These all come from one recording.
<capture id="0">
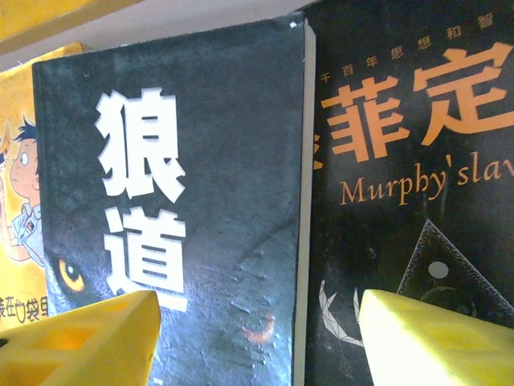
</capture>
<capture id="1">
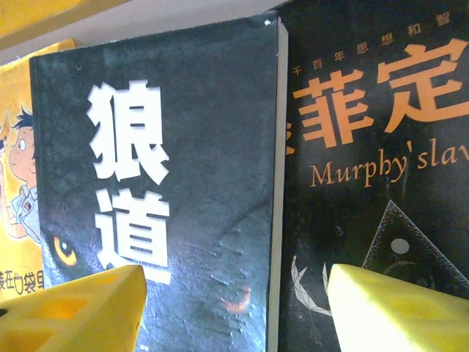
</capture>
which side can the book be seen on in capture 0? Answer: left
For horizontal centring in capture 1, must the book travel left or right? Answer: right
